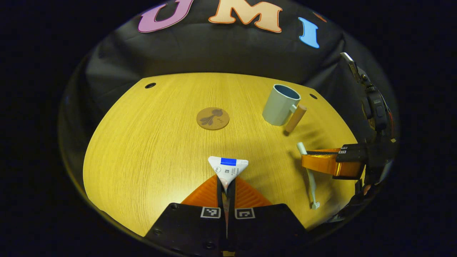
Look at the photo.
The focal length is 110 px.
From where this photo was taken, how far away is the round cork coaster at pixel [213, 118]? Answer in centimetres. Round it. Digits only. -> 30
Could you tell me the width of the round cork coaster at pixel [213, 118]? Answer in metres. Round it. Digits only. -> 0.09
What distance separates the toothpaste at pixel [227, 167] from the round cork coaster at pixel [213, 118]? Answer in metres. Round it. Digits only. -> 0.19
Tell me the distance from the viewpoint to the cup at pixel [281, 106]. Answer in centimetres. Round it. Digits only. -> 25
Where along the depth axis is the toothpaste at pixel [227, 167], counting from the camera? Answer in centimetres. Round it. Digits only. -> 13
